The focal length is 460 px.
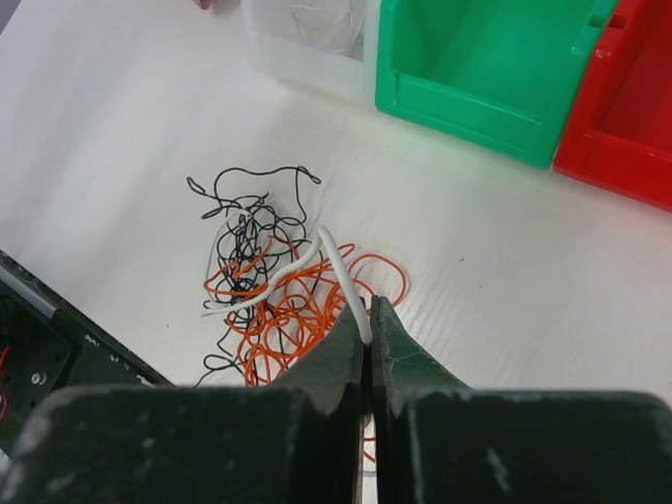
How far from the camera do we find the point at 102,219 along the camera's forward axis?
16.77 inches

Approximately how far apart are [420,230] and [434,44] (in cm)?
12.9

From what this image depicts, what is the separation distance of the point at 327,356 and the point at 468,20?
0.309m

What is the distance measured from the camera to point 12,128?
1.706 ft

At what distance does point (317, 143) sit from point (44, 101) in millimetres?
345

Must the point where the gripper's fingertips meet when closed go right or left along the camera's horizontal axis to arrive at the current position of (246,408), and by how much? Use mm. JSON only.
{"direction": "left", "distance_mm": 17}

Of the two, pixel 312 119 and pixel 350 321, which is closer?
pixel 350 321

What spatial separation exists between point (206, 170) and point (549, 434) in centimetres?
38.8

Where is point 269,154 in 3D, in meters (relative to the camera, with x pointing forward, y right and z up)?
(0.368, -0.052, 0.078)

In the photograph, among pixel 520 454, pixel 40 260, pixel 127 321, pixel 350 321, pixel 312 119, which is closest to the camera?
pixel 520 454

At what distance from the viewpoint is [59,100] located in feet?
1.637

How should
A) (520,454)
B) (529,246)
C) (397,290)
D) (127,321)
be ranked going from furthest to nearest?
(127,321) > (397,290) > (529,246) > (520,454)

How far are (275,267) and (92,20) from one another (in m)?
0.384

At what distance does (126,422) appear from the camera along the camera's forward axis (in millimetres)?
34

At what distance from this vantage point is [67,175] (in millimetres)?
462

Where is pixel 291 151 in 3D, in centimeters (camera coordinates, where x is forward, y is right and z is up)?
(35.9, -3.4, 7.9)

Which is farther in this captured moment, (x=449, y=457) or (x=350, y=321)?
(x=350, y=321)

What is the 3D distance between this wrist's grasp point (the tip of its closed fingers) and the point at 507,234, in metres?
0.161

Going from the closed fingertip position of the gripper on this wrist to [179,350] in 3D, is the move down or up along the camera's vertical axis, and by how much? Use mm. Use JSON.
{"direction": "down", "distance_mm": 57}

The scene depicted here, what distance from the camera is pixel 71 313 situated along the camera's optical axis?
41.5 centimetres

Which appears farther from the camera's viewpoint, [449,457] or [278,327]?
[278,327]

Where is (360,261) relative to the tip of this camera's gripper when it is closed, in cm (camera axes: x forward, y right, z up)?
(16.2, 0.7, 1.0)

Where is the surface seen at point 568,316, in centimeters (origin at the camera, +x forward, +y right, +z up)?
(25.0, 13.4, -3.7)

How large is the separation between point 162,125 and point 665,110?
39.4 centimetres

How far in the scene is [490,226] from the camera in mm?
281

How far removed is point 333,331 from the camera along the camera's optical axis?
4.32 inches

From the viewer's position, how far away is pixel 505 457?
0.030 metres
